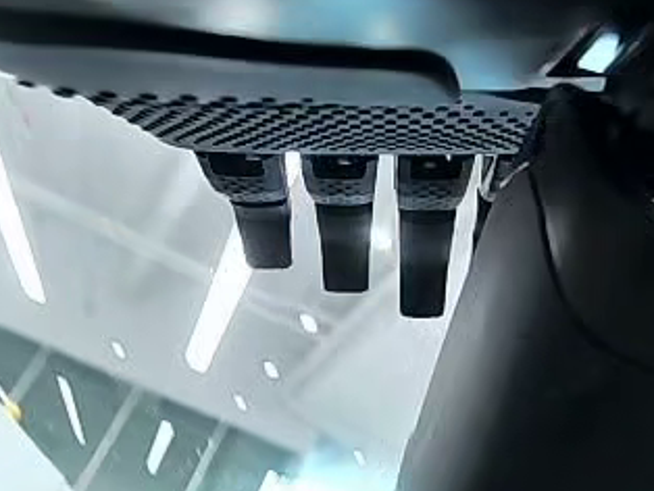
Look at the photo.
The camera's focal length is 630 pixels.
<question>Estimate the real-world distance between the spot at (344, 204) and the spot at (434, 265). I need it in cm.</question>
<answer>About 3.7 centimeters</answer>
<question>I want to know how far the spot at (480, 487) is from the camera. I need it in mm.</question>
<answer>About 64 millimeters</answer>
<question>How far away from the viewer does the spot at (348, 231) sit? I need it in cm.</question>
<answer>About 18.0 centimeters</answer>
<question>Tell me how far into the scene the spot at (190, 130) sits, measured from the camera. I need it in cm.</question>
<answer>About 9.9 centimeters</answer>
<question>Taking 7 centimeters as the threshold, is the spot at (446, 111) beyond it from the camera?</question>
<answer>Yes</answer>
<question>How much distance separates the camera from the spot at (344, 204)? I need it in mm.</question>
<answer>About 167 millimeters</answer>
